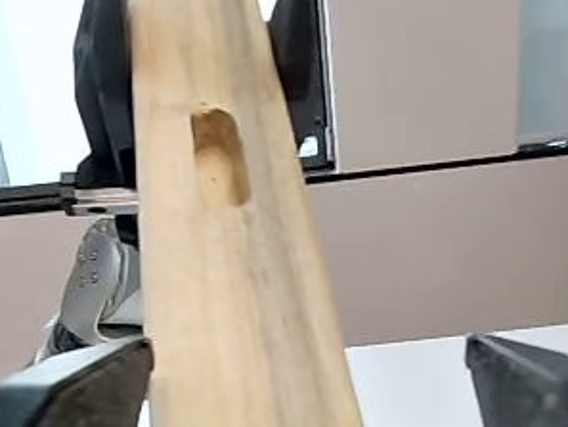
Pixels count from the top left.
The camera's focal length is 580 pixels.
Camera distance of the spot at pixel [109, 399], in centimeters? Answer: 8.7 cm
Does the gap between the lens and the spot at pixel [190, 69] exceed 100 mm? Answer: Yep
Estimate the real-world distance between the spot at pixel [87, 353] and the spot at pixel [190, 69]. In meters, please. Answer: 0.098 m
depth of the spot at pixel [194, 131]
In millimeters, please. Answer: 155 mm
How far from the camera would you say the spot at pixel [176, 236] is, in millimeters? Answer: 130 mm
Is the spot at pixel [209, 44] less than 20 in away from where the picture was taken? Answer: Yep
